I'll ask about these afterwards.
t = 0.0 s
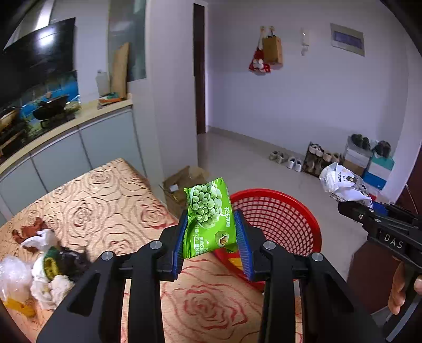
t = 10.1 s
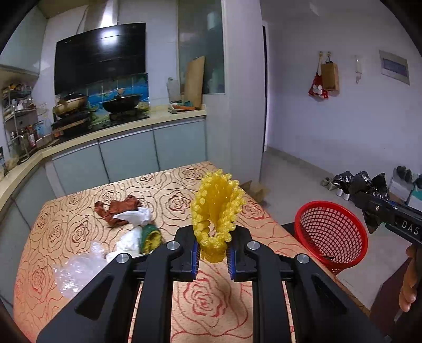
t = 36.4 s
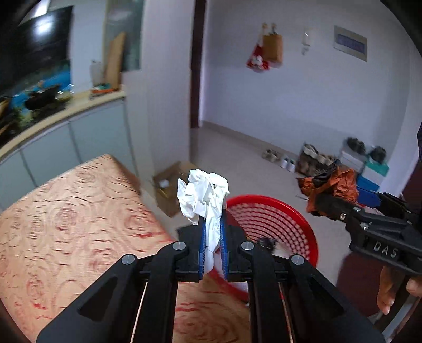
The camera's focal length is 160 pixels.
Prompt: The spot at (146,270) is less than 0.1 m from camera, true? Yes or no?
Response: yes

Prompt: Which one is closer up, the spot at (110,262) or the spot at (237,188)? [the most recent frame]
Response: the spot at (110,262)

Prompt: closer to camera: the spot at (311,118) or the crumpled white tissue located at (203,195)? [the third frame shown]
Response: the crumpled white tissue located at (203,195)

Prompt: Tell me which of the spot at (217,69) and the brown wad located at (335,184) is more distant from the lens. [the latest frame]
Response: the spot at (217,69)

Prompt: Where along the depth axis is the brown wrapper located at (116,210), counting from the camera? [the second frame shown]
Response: around 0.28 m

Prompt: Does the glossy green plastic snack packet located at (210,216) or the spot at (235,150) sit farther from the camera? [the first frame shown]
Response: the spot at (235,150)

